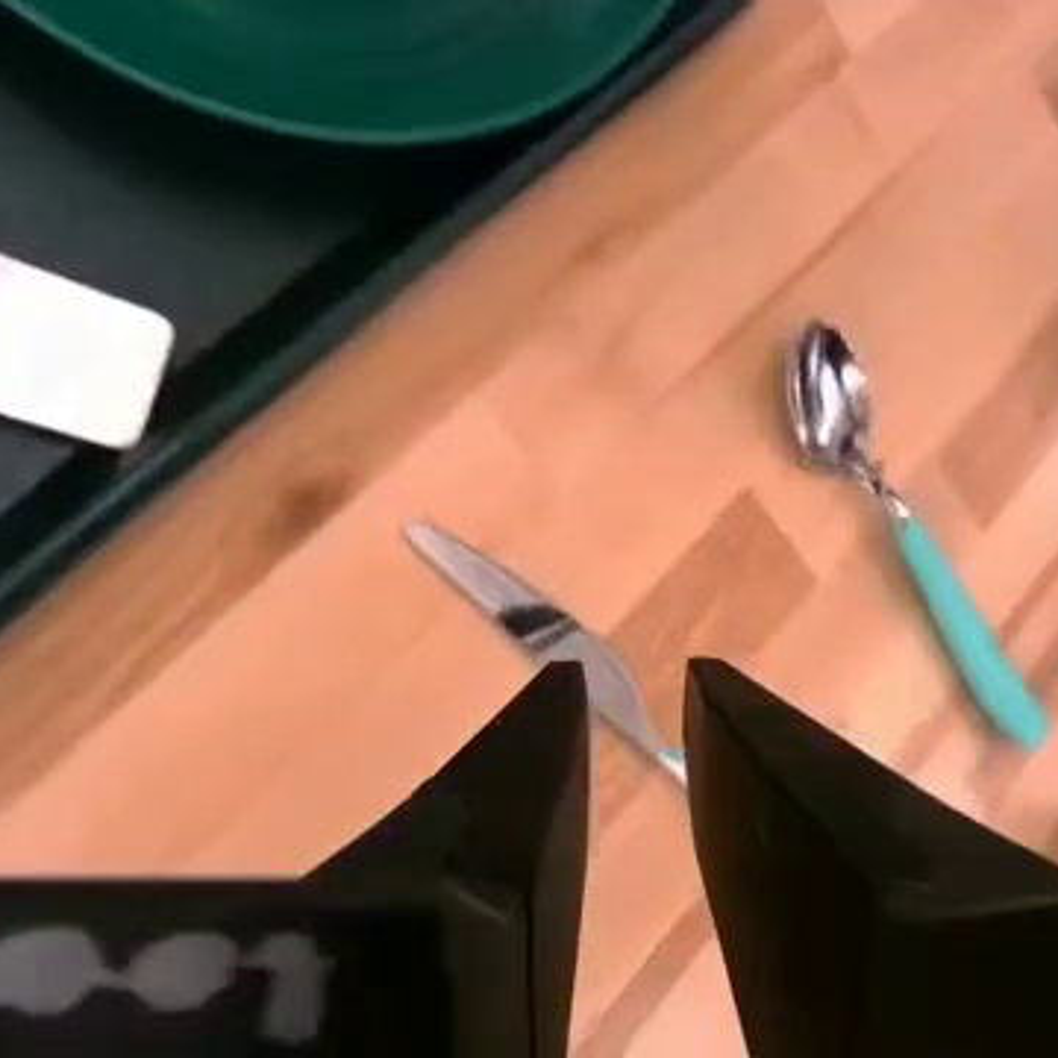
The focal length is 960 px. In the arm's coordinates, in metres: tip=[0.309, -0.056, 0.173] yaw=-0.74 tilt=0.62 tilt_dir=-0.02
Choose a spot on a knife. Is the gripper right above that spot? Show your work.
Knife: at (524, 618)
Going straight down, the gripper lands at: (295, 632)
Offset right in the picture ≈ 0.069 m
Offset up in the picture ≈ 0.003 m
Picture right, in the arm's axes = (cos(yaw), sin(yaw)) = (cos(-0.74), sin(-0.74)) = (0.738, -0.674)
Picture up, in the arm's axes = (-sin(yaw), cos(yaw)) = (0.674, 0.738)
Move = offset right × picture right + offset up × picture up = 0.069 × (0.738, -0.674) + 0.003 × (0.674, 0.738) = (0.053, -0.044) m
Target = tip + move = (0.309, -0.056) + (0.053, -0.044) = (0.362, -0.100) m
Distance to move = √(0.053² + (-0.044)²) = 0.069 m
Lined up (within 0.02 m)? 0.069 ≥ 0.02, so no
